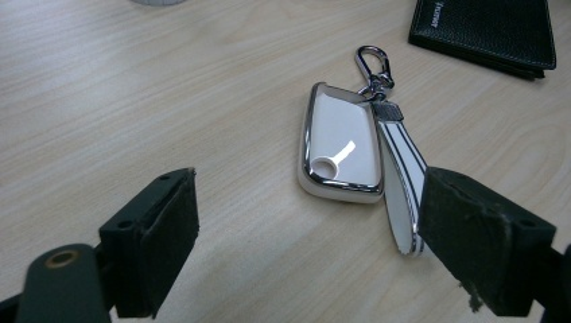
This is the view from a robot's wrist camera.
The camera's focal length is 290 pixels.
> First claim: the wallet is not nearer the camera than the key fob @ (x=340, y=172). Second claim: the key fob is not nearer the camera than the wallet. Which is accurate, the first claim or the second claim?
the first claim
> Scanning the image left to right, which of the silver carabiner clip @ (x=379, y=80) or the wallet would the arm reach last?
the wallet
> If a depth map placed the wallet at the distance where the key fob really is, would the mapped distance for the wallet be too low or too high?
too low
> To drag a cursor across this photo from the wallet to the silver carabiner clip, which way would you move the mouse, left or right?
left
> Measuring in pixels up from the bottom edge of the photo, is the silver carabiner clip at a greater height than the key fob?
yes
